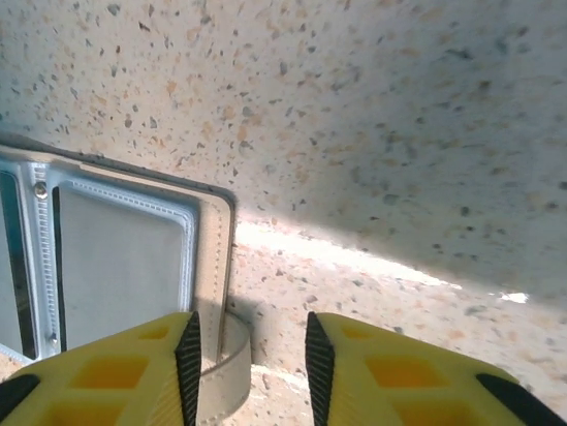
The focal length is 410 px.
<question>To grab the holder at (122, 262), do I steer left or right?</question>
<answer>Left</answer>
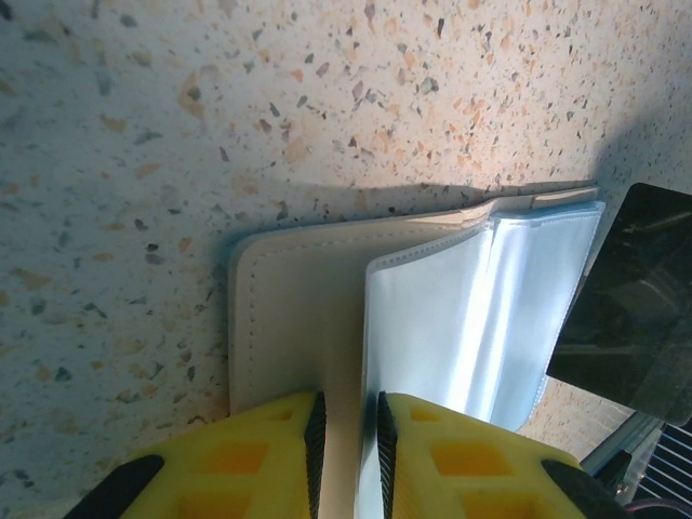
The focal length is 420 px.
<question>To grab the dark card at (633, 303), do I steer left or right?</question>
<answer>Right</answer>
